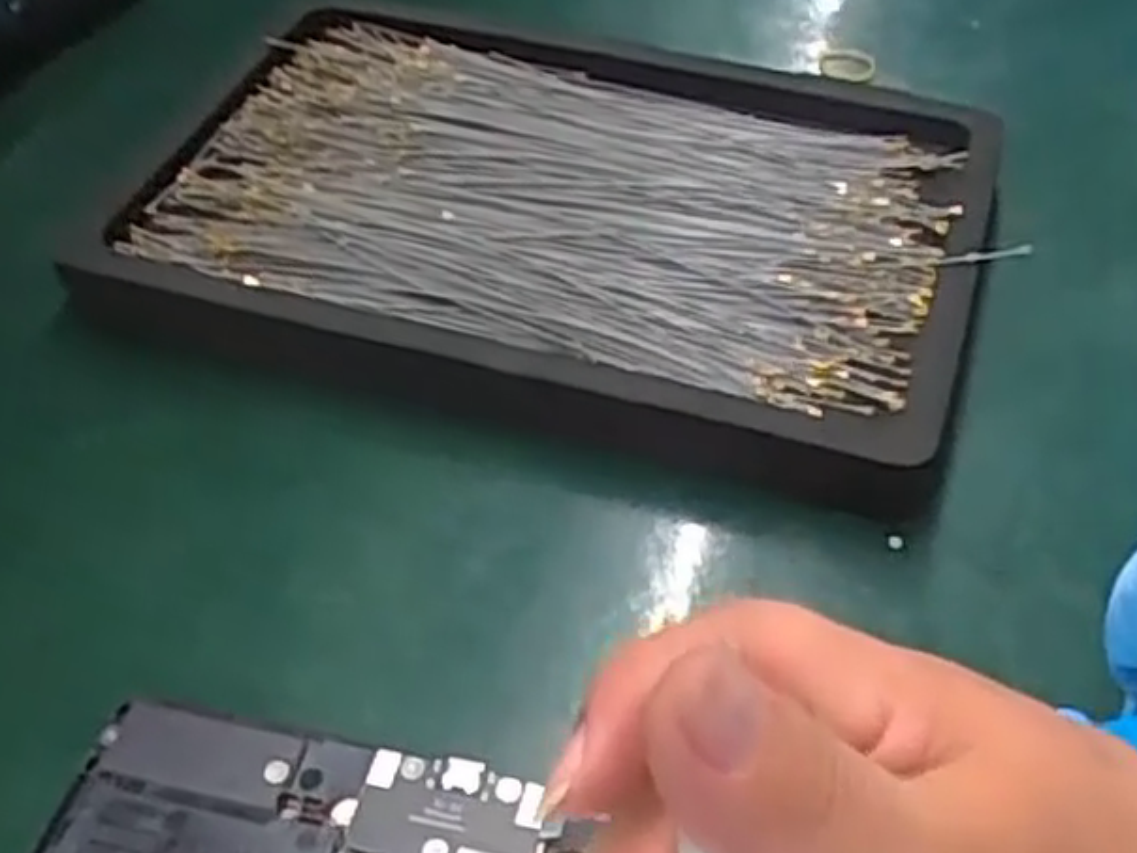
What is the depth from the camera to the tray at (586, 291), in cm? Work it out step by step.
Edge pixels: (71, 237), (948, 451)
Physical span across the line of sight ≈ 26.5 cm
Apparent span = √((948 - 71)² + (451 - 237)²) = 903 px
Focal length ≈ 1290 px
Depth = focal length · physical span / apparent span = 1290 · 26.5 / 903 = 37.9 cm
